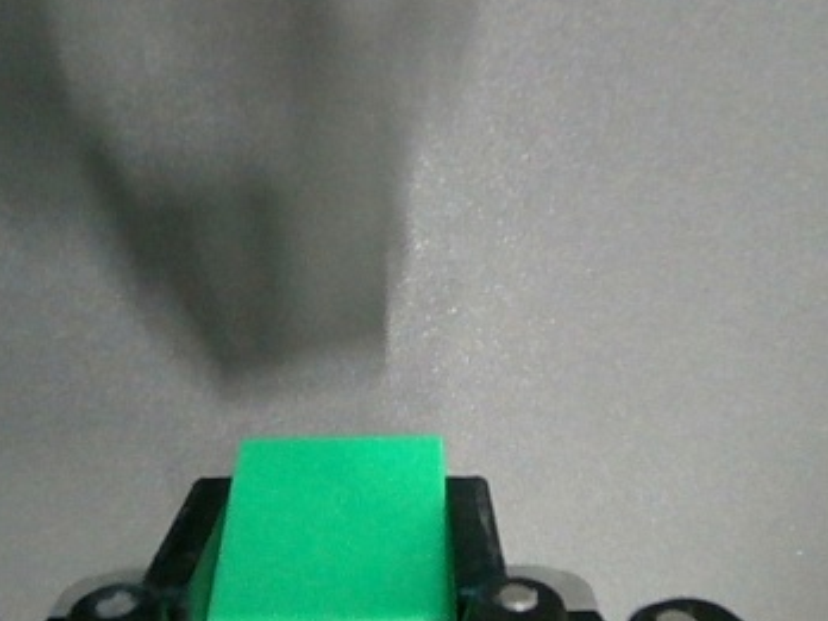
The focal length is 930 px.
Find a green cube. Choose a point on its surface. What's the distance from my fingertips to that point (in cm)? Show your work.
Where the fingertips would meet: at (342, 570), depth ~ 16.4 cm
Green cube: at (331, 586), depth ~ 13.1 cm
Ahead = object depth - fingertip depth = 13.1 - 16.4 = -3.3 cm
Right of the fingertips ~ 0.1 cm
Down from the fingertips ~ -1.0 cm
Total distance = sqrt(ahead**2 + right**2 + down**2) = sqrt((-3.3)**2 + 0.1**2 + (-1.0)**2) = 3.4 cm
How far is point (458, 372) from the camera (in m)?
0.192
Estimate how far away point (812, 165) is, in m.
0.175
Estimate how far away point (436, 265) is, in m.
0.176
